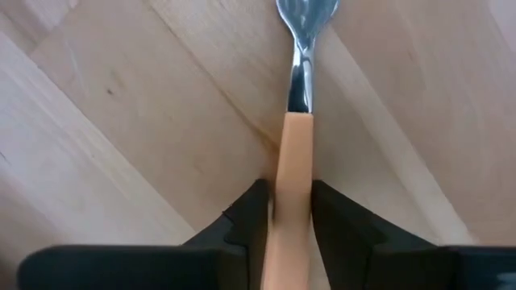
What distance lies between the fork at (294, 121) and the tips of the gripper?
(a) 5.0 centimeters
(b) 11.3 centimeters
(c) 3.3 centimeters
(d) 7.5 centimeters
c
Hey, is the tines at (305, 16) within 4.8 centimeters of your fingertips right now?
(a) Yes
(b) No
b
